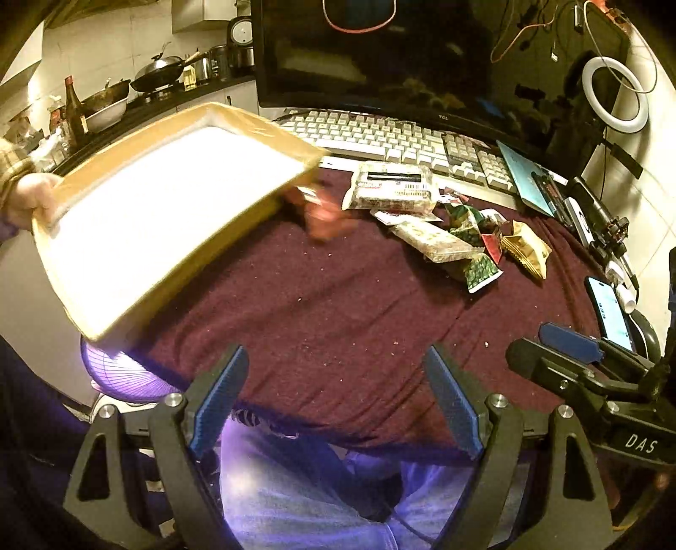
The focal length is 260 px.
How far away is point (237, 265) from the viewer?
0.699ft

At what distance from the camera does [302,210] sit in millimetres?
243

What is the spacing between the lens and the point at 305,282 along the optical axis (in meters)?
0.20

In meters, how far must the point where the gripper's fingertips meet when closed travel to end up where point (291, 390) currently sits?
0.04

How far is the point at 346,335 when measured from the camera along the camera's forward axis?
17.6 cm

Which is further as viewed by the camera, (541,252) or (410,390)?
(541,252)

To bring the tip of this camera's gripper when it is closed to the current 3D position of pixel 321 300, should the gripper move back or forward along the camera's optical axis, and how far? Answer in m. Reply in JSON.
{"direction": "forward", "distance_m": 0.064}

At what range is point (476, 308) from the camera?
19.6cm

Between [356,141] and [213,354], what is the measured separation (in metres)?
0.35

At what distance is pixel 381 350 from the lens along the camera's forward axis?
169mm

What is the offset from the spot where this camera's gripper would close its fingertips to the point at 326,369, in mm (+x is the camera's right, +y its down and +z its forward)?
(-5, 22, 28)

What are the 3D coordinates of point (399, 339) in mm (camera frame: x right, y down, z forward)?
(45, 42, 175)

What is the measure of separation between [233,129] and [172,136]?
3.67 inches

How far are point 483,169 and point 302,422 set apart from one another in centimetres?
43.3

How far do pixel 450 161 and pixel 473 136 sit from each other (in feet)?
0.41

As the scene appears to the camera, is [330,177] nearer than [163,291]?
No

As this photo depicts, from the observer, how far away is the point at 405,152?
0.35m

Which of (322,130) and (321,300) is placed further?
(322,130)

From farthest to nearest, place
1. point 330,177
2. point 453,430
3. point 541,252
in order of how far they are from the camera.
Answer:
point 330,177 > point 541,252 > point 453,430

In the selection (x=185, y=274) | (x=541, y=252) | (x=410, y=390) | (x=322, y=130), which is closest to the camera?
(x=410, y=390)

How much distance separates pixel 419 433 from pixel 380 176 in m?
0.24

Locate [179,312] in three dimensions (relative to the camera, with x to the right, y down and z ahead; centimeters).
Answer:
(-12.0, 2.5, 17.5)

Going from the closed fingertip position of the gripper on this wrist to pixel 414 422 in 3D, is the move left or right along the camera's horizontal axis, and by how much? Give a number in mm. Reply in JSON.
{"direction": "right", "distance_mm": 48}

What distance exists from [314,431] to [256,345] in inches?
2.66

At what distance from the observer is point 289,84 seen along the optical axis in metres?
0.39

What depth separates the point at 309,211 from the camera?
238 mm

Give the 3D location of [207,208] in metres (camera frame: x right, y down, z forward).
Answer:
(-0.125, -0.070, 0.228)
